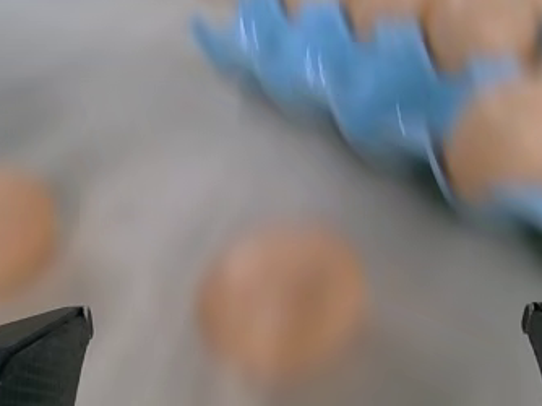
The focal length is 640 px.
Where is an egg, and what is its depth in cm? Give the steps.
Pixel: (281, 299)
Edges: (206, 342), (361, 264)
Size in the image = √((361 - 206)² + (342 - 264)²) = 174 px
Real size ≈ 4.9 cm
Depth = focal length · real size / size in the image = 640 · 4.9 / 174 = 18.0 cm
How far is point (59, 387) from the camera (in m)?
0.089
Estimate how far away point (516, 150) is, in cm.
19.1
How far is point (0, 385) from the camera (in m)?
0.070
